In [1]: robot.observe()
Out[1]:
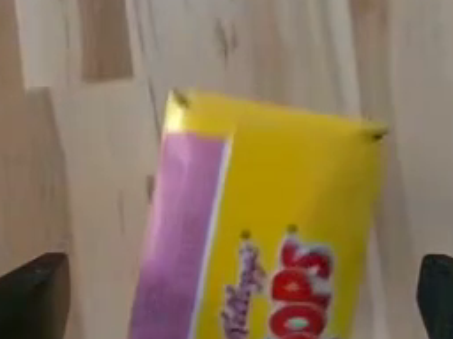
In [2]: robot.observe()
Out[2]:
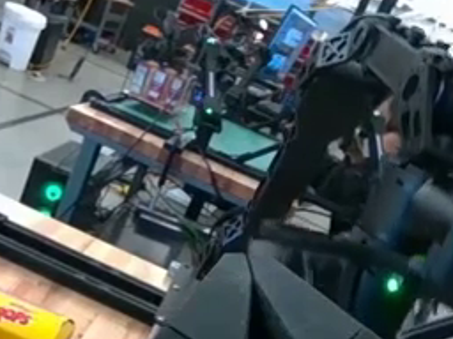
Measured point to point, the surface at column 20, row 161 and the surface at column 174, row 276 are 2999 millimetres apart.
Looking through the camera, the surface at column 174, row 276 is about 892 millimetres away.
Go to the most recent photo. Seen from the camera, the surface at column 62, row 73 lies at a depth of 5999 millimetres.
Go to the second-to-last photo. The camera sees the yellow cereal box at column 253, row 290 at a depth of 121 millimetres.
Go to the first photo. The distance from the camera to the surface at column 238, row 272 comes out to 121 millimetres.
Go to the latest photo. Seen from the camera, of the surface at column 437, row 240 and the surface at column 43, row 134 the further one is the surface at column 43, row 134.
